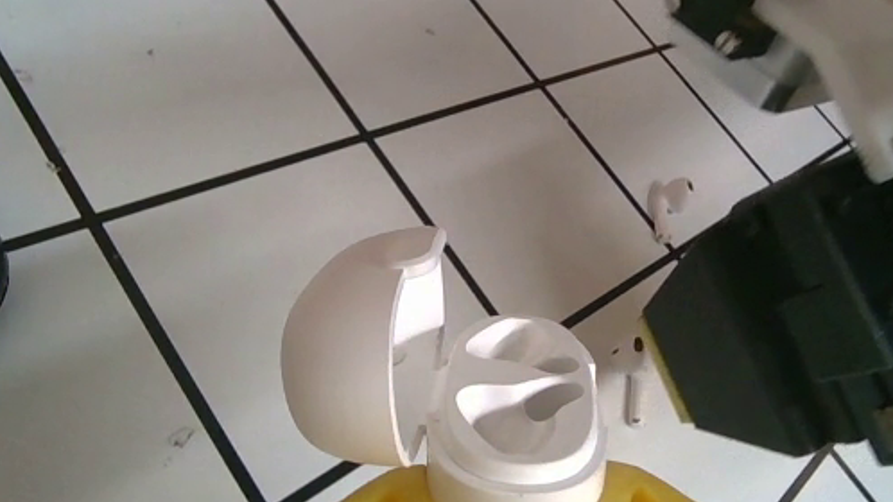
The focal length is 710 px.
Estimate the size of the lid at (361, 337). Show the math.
Actual size ≈ 2.7 cm
Opposite edges: (346, 460), (375, 236)
Apparent size = √((375 − 346)² + (460 − 236)²) = 226 px
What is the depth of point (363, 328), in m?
0.07
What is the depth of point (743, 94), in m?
0.19
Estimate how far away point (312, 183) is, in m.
0.25
